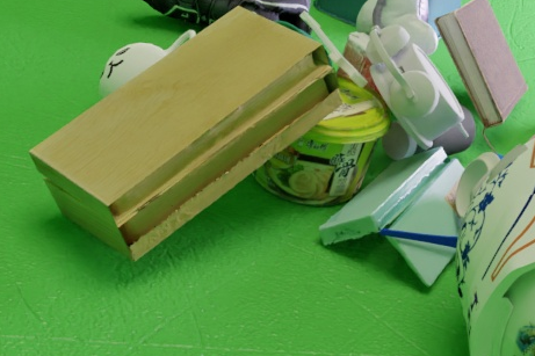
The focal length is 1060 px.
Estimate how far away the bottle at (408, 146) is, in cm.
120.5
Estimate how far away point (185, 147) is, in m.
0.904
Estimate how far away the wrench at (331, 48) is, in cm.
119.1
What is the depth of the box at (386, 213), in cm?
106.1
